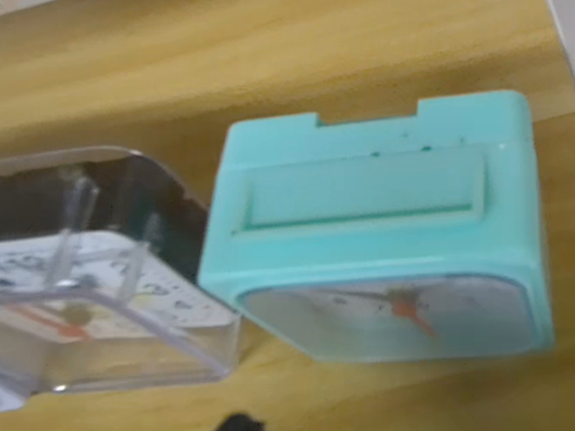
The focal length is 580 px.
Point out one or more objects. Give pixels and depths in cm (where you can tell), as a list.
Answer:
- clear clock (55, 293)
- teal clock (378, 238): 10.2 cm

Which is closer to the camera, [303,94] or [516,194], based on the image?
[516,194]

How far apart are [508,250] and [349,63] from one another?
12.4 centimetres

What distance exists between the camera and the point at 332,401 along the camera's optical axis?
0.156 metres

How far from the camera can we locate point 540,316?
0.374 feet

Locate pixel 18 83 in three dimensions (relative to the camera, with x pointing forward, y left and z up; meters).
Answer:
(0.273, 0.108, 0.054)

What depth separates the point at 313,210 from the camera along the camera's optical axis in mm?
109

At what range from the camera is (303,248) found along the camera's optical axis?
0.353 feet

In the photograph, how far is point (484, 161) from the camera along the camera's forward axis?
100mm

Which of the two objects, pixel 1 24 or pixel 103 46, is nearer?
pixel 103 46

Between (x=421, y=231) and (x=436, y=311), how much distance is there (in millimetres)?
24

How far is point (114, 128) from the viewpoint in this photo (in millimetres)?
237

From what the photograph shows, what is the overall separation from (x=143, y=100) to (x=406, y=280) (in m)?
0.162

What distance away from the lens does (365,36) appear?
20.5 cm

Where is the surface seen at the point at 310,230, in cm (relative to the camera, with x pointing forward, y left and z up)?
(10.8, -0.5, -0.2)

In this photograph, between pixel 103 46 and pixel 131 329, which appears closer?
pixel 131 329

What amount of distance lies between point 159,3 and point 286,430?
18.0 centimetres

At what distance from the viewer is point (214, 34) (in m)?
0.239
